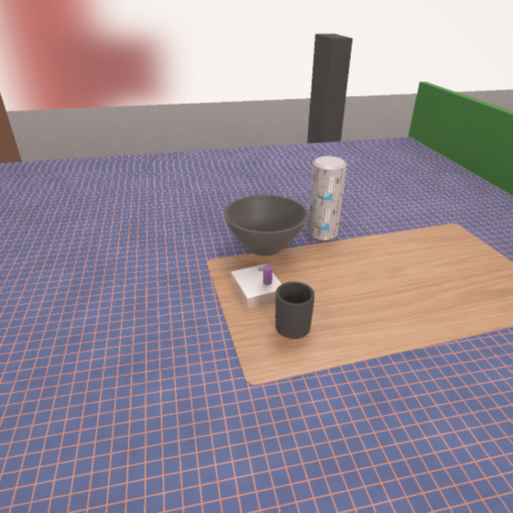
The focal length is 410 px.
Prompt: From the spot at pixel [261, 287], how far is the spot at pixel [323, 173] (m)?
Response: About 0.21 m.

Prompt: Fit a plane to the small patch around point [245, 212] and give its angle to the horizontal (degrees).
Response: About 61 degrees.

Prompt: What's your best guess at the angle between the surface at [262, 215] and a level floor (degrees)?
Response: About 58 degrees.

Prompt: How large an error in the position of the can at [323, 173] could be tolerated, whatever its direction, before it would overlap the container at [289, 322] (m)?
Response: About 0.20 m.

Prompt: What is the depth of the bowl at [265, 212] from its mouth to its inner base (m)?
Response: About 0.06 m.

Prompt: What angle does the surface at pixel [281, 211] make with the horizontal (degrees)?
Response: About 62 degrees.

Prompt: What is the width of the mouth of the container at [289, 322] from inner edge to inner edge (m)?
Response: About 0.04 m.

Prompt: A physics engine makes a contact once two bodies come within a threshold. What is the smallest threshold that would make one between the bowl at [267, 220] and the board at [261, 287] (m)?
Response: About 0.03 m.

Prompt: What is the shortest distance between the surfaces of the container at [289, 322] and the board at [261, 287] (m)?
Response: About 0.03 m.

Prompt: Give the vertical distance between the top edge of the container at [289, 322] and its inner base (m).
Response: About 0.05 m.

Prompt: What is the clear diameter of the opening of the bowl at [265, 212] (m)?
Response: About 0.12 m.

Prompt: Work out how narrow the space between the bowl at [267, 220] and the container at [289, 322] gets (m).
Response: About 0.11 m.

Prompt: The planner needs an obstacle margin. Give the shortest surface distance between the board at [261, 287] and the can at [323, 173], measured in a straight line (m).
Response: About 0.13 m.

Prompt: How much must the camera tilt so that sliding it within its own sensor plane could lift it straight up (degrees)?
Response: About 33 degrees.

